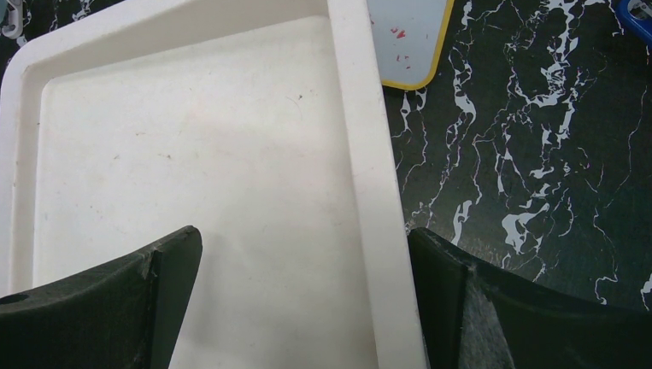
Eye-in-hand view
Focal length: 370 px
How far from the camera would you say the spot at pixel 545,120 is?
Around 38.3 cm.
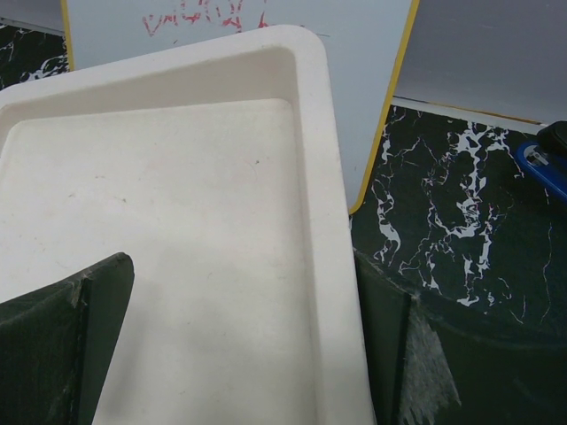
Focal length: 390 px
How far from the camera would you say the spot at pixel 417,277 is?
Around 41.3 cm.
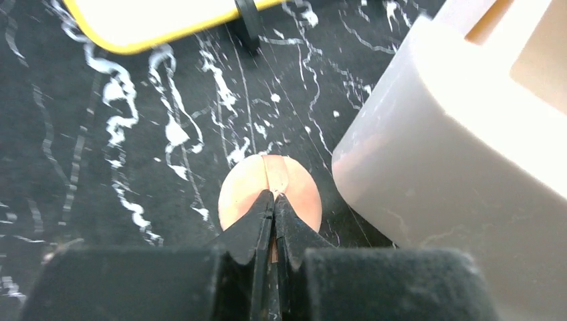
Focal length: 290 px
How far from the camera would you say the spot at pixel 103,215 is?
Around 18.8 cm.
